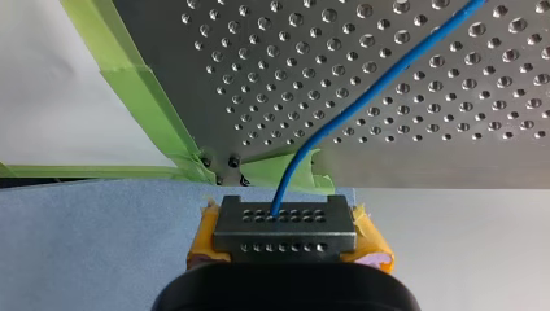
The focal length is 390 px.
Q: Tell me which of the perforated table at column 420, row 148 and point column 197, row 141 sits nearer to the lens.
a) the perforated table at column 420, row 148 b) point column 197, row 141
A: a)
Q: What's the camera depth reading for point column 12, row 53?
a) 316 mm b) 167 mm
A: a)
Q: What's the depth of point column 301, row 178 in this frame?
a) 344 mm b) 740 mm c) 504 mm d) 1087 mm
A: a)
Q: How much distance separates the camera from point column 170, row 57?
a) 282 mm b) 136 mm
A: a)
